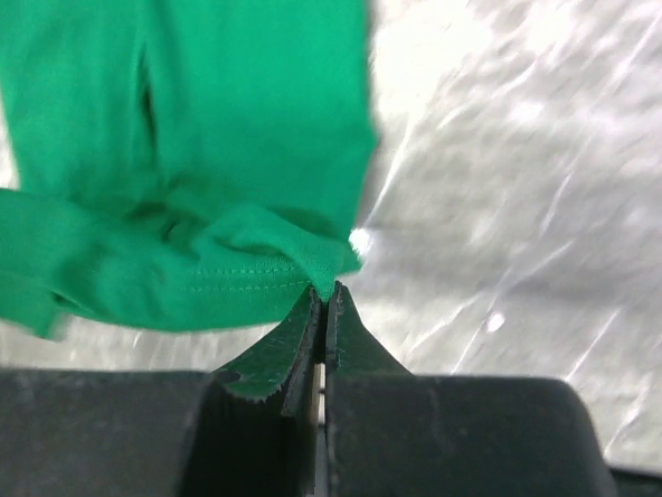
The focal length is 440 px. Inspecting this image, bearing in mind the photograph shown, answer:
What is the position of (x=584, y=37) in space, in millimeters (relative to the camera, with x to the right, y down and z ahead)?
(108, -90, 182)

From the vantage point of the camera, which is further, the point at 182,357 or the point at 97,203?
the point at 182,357

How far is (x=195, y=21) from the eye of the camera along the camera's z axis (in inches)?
8.43

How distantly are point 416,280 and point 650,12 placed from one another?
152 mm

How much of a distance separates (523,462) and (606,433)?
0.245 metres

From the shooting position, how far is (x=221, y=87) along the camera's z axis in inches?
8.62

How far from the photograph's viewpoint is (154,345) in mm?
275

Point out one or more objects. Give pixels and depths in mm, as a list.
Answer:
- hem (329, 270): 144 mm

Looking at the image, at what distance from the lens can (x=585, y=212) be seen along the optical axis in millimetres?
198

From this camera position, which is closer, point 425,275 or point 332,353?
point 332,353

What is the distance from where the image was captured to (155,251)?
16.8 cm

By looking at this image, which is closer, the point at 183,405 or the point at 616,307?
the point at 183,405

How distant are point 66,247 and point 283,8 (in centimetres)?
14.1

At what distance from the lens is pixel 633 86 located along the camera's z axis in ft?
0.596

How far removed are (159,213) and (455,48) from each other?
16.6cm

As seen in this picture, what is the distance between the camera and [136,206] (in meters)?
0.235

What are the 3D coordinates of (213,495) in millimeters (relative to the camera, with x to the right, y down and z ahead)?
(-10, 21, 38)

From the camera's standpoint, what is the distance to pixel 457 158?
0.206 metres
